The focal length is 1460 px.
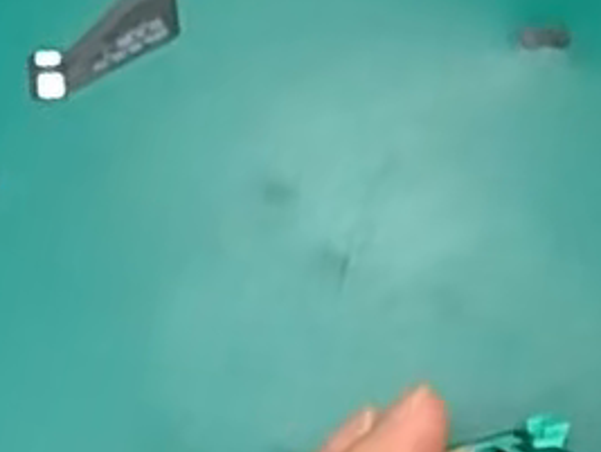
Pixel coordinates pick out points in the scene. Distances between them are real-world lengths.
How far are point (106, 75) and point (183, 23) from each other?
0.067 feet

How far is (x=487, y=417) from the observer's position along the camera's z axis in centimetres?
30.0

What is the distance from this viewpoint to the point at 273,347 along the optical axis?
0.312 metres

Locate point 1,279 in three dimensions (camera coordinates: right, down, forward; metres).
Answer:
(-0.063, 0.011, 0.320)

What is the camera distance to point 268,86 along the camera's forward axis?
0.324 metres

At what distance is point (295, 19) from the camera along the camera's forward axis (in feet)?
1.066

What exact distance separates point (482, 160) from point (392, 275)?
0.032 metres

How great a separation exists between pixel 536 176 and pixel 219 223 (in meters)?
0.069

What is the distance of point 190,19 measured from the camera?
0.328m

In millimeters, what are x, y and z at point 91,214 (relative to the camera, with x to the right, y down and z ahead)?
(-45, -2, 321)

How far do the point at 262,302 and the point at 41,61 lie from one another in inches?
2.87

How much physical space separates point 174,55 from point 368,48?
43 mm

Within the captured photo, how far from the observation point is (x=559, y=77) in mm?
318

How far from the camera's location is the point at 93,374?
0.313 metres

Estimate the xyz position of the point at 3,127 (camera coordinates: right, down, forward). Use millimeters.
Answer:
(-64, -22, 327)

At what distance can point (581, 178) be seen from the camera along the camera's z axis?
31.2cm

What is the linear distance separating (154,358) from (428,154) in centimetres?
7.3

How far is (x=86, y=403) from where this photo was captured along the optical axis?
312mm
